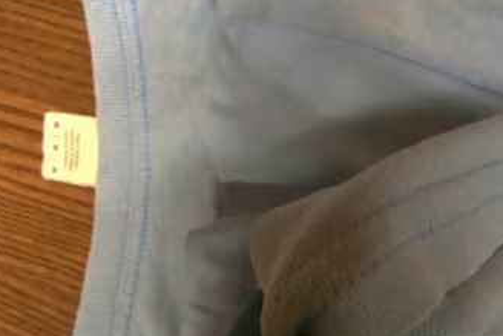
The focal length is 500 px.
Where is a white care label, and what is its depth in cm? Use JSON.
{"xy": [69, 144], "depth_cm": 18.6}
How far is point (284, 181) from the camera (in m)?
0.17
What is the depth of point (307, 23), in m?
0.17
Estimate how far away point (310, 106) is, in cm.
17.0
